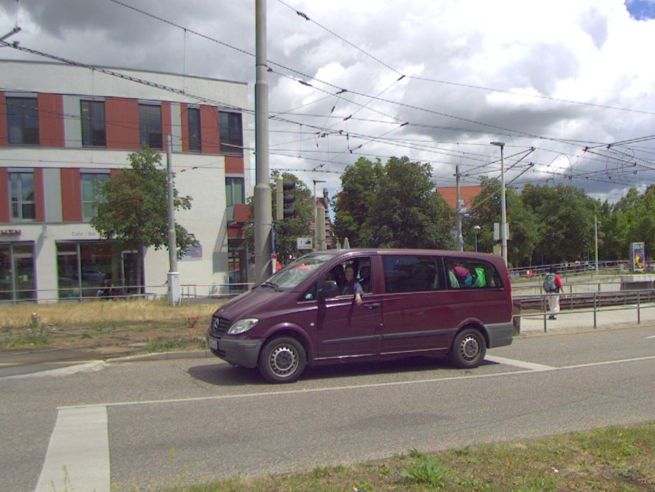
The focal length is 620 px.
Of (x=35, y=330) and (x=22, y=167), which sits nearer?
(x=35, y=330)

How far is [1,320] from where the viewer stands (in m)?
16.2

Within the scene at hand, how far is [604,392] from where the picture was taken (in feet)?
25.2

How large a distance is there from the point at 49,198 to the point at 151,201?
7544mm

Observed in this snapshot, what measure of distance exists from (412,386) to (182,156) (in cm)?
3211

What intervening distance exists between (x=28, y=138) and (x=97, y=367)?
2897 centimetres

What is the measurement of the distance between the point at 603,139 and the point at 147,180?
2160cm

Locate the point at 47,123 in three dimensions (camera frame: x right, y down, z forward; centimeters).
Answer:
(-1555, -650, 3495)

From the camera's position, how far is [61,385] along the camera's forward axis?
838 centimetres

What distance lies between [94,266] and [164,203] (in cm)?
688

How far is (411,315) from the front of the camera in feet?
30.6

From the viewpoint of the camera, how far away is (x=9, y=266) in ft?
113

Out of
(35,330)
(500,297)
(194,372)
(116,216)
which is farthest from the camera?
(116,216)

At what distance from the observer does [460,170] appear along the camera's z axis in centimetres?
3483

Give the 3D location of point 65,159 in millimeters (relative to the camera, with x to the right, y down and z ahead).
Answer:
(-14692, -4599, 35150)

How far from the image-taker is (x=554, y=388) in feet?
26.1

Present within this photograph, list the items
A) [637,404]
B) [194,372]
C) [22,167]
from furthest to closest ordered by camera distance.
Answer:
[22,167], [194,372], [637,404]

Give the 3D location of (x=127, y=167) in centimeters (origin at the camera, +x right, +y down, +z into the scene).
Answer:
(-1028, -386, 3210)

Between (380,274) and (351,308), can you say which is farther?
(380,274)

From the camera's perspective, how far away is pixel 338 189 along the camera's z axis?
72.5 m

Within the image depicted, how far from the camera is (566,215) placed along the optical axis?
5045 cm

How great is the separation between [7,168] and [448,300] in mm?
31806

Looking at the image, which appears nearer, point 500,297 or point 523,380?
point 523,380
